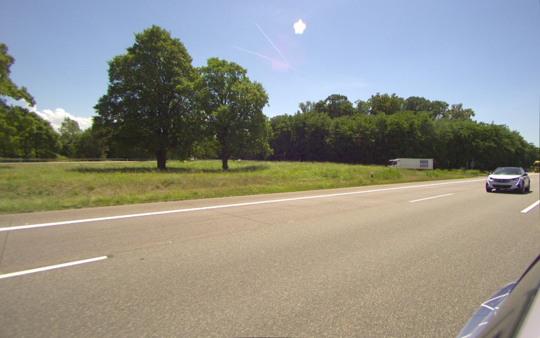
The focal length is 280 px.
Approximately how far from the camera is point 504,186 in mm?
16817

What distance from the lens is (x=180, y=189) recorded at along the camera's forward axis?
13.4 metres

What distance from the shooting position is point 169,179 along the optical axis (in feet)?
55.7

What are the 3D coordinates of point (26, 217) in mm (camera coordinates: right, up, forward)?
(-6940, -1434, 8087)

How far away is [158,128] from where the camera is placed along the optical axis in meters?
33.0

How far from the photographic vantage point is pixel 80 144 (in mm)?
78454

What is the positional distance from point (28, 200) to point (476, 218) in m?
14.4

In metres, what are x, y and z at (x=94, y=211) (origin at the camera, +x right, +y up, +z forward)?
(-5.53, -1.43, 9.00)

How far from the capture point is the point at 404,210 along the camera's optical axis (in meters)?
9.42

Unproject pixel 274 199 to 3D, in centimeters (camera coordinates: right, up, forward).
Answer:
(36, -150, 1286)

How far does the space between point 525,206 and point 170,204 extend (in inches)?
521

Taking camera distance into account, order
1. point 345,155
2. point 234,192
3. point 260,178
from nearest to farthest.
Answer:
point 234,192 < point 260,178 < point 345,155

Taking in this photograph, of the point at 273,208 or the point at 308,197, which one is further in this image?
the point at 308,197

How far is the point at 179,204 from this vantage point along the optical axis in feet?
36.0

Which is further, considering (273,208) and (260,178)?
(260,178)

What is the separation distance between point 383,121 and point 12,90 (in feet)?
256

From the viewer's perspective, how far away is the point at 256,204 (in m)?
11.0

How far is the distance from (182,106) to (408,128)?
61914 mm

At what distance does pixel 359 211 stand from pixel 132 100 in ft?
96.3

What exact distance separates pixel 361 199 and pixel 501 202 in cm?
561

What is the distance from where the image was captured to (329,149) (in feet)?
260

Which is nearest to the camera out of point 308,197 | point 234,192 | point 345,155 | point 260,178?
point 308,197

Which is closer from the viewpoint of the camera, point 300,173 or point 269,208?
point 269,208
